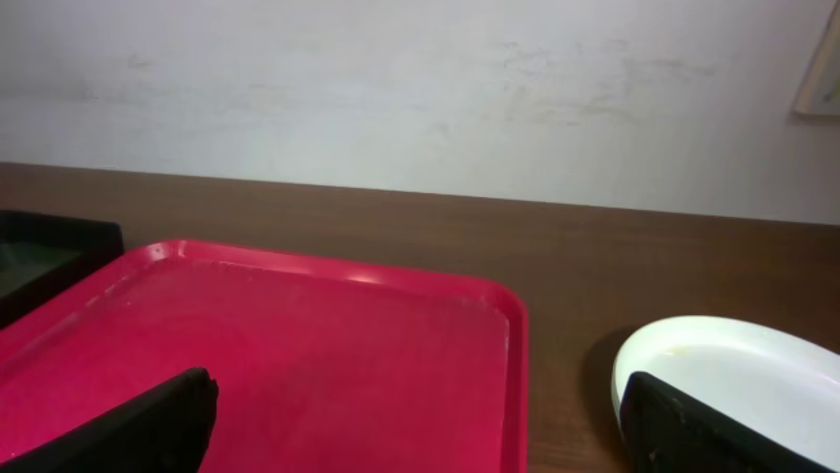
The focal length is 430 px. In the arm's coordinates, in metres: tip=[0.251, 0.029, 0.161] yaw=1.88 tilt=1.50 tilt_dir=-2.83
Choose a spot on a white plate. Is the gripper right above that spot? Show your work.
White plate: pixel (751, 369)
Spot straight below the gripper: below the picture
Gap right in the picture ≈ 0.255 m
Gap up in the picture ≈ 0.168 m
Picture right, in the arm's axes = (cos(yaw), sin(yaw)) = (cos(1.88), sin(1.88)) = (-0.304, 0.953)
Picture up, in the arm's axes = (-sin(yaw), cos(yaw)) = (-0.953, -0.304)
Move = gap right * picture right + gap up * picture up = 0.255 * (-0.304, 0.953) + 0.168 * (-0.953, -0.304) = (-0.238, 0.192) m
Goal = tip + move = (0.251, 0.029) + (-0.238, 0.192) = (0.013, 0.221) m
Length of the move = sqrt((-0.238)^2 + 0.192^2) = 0.306 m
Lined up (within 0.02 m)? 0.306 >= 0.02, so no
